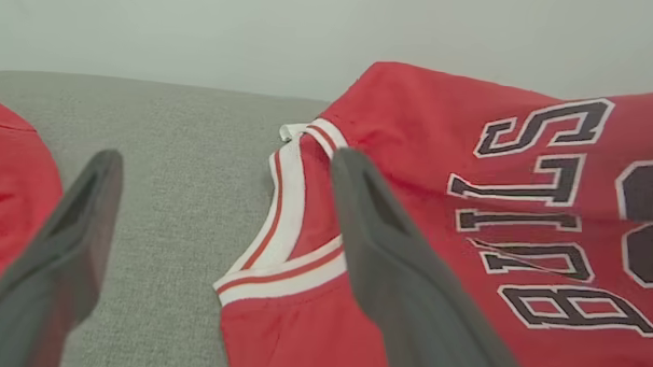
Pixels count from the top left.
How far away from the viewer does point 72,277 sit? I'd say 75 mm.
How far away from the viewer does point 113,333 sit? I'd say 226 mm.
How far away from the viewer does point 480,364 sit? I'd say 70 mm.
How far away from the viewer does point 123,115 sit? I'd say 392 mm.
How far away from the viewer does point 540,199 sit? I'd say 300 mm.
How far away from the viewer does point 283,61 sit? I'd say 633 mm.
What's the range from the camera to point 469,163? Point 469,163 sits about 315 mm away.
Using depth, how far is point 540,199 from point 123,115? approx 293 mm
